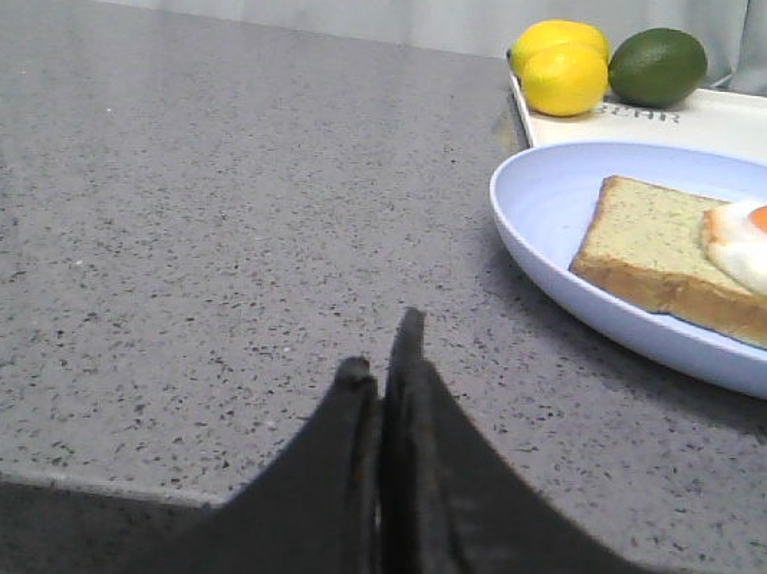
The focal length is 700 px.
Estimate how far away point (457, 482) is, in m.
0.078
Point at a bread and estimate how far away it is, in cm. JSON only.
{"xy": [641, 253], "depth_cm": 29.6}
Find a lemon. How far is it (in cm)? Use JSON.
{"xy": [563, 79], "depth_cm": 52.9}
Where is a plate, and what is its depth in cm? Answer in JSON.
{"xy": [545, 187], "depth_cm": 37.9}
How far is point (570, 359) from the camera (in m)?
0.264
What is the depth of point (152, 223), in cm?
32.4
